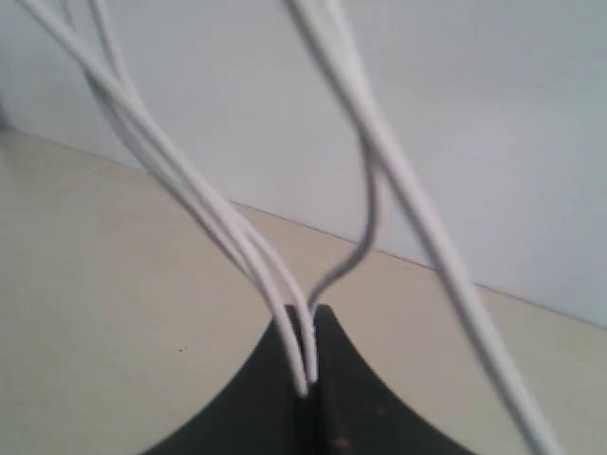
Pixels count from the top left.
The spot at pixel [444, 31] has a depth from the camera of 38.2 cm.
The spot at pixel [457, 23] and the spot at pixel [425, 406] sit about 31.2 cm from each other.
The range from the camera to the spot at pixel [312, 148] is 53.7 cm.
The segment joining the spot at pixel [408, 254] and the spot at pixel [444, 31] has a length of 24.8 cm.
The range from the camera to the spot at pixel [40, 35] is 76.7 cm.
The real-world distance between the spot at pixel [471, 350] and the spot at pixel [312, 148] is approximately 26.7 cm.
The camera's distance to the spot at pixel [408, 254] comes out to 53.4 cm.
